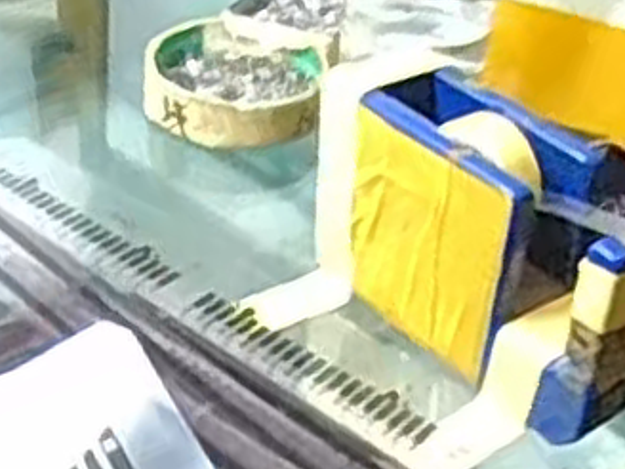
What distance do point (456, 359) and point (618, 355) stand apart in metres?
0.064

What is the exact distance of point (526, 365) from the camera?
409 millimetres

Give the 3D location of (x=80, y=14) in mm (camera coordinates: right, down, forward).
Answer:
(-165, -158, 910)

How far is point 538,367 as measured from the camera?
1.336 feet

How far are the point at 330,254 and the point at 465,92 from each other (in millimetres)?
79

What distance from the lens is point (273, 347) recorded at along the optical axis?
445 millimetres

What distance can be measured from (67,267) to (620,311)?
8.16 inches

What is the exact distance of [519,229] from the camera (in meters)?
0.397

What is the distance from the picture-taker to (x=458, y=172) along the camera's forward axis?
405mm

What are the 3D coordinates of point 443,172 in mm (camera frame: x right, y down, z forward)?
(43, -20, 411)

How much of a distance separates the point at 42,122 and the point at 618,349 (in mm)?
646

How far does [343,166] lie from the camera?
0.448m

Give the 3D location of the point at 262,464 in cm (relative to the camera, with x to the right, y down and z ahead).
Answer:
(-1.6, 7.2, 39.7)

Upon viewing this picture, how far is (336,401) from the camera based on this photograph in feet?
1.390

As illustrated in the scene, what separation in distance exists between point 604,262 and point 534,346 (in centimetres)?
5.1

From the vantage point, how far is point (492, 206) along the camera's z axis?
39.9 centimetres

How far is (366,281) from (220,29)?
0.661 feet

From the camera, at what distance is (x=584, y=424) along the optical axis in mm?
398
